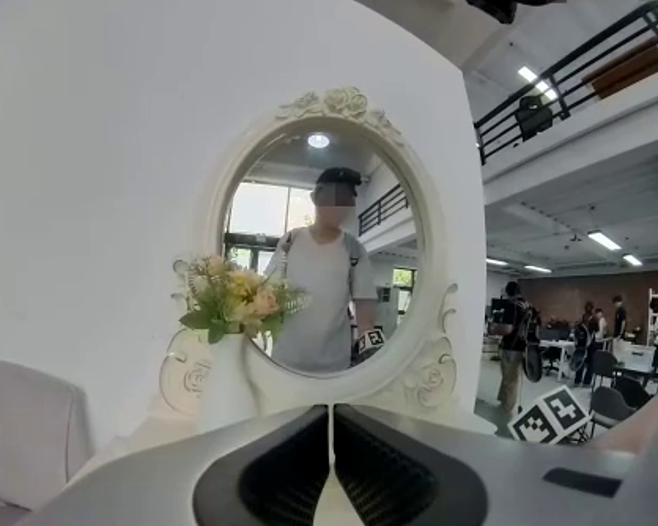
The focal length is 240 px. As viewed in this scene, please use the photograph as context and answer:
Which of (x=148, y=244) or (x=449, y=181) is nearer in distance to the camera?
(x=148, y=244)

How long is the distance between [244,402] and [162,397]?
0.613 ft

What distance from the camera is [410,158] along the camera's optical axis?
0.54 m

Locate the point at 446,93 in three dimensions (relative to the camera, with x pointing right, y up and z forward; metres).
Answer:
(0.383, 0.574, 0.673)

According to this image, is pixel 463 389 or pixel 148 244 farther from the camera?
pixel 463 389

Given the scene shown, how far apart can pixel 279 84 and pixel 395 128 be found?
11.58 inches

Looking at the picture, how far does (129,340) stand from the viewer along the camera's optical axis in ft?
1.20

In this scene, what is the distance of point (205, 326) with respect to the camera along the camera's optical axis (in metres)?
0.28

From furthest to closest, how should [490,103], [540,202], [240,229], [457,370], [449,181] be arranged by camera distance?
[490,103]
[540,202]
[449,181]
[457,370]
[240,229]

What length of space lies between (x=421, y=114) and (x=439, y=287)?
481 mm

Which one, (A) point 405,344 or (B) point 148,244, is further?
(A) point 405,344

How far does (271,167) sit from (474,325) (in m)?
0.65

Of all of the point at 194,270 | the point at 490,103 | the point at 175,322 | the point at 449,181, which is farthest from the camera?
the point at 490,103

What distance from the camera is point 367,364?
18.67 inches

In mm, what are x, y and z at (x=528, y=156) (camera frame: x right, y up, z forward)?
(2211, 1262, 2136)

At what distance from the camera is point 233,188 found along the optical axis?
1.489 ft

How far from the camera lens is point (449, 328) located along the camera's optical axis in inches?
20.77

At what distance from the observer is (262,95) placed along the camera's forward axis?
47.6 centimetres

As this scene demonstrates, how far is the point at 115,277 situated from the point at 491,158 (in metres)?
3.73

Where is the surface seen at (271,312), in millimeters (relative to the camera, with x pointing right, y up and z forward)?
(-85, -72, 339)

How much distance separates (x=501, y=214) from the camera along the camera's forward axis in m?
3.00

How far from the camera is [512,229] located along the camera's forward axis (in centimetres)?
351.5

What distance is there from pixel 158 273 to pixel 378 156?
1.812 ft
